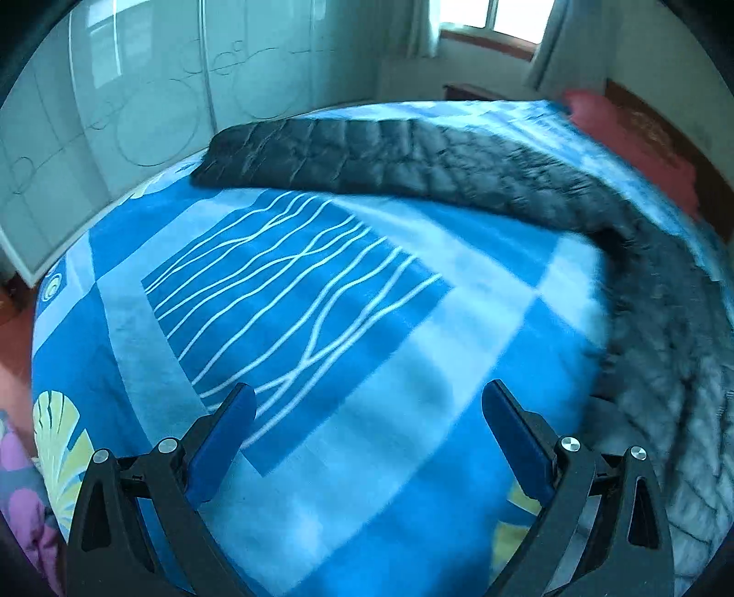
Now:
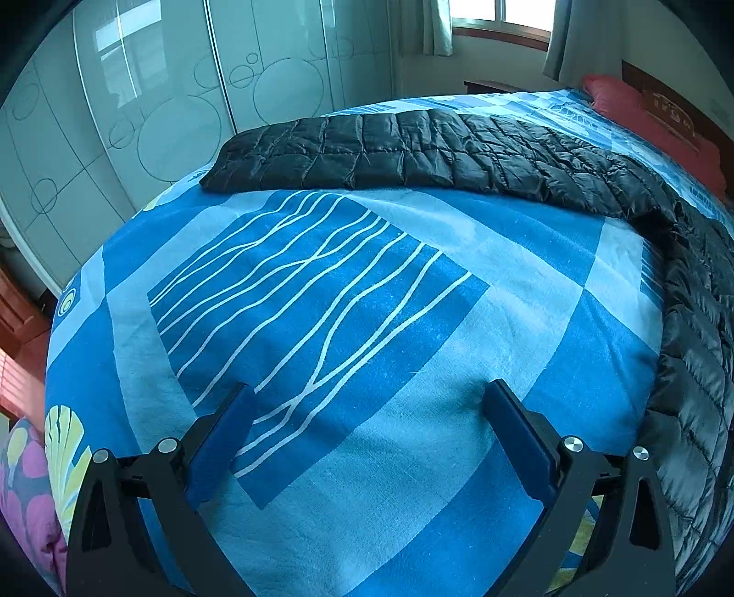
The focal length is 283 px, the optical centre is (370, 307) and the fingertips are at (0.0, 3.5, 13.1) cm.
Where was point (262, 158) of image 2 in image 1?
[253, 156]
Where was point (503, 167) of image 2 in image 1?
[472, 182]
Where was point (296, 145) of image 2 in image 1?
[285, 146]
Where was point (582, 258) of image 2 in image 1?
[537, 266]
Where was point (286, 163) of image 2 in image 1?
[276, 164]
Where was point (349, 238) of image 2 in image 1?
[335, 239]
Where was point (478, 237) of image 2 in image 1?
[447, 244]
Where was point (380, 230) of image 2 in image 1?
[362, 234]
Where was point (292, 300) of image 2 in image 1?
[285, 290]
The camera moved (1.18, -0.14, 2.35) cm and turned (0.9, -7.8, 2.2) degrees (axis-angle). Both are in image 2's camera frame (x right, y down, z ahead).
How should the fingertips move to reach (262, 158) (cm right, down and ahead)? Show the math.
Match in image 1: (253, 156)
Lens distortion: too large to triangulate
Estimated depth ≈ 22.6 cm
Right of the camera ≈ -10.2 cm
Down from the camera ≈ -14.1 cm
Offset = (right, down, depth) − fingertips = (-10.2, -14.1, 22.6) − (0.0, 3.5, 13.1) = (-10.2, -17.6, 9.5) cm
Between the fingers? no
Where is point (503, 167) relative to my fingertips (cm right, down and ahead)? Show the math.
Match in image 1: (472, 182)
Lens distortion: too large to triangulate
Estimated depth ≈ 19.2 cm
Right of the camera ≈ 10.8 cm
Down from the camera ≈ -11.4 cm
Offset = (right, down, depth) − fingertips = (10.8, -11.4, 19.2) − (0.0, 3.5, 13.1) = (10.8, -14.9, 6.1) cm
Between the fingers? no
